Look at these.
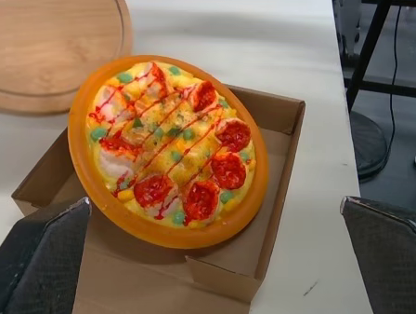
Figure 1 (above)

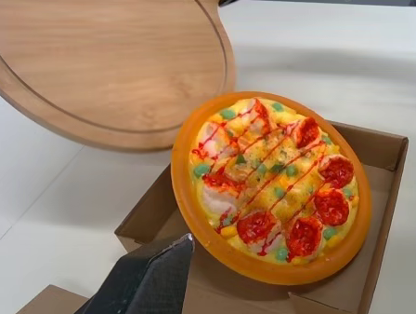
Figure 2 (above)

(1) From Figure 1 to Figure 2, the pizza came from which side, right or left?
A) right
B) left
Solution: B) left
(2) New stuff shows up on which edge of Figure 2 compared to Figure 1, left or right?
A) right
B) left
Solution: B) left
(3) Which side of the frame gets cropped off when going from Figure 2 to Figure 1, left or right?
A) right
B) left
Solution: B) left
